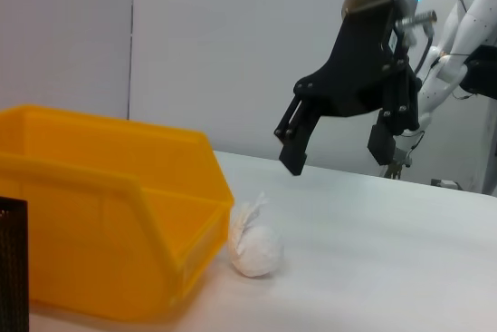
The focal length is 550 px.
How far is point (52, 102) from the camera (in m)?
0.703
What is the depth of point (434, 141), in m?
2.465
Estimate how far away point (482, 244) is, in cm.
63.3
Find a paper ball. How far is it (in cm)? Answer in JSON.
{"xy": [254, 247], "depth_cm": 49.2}
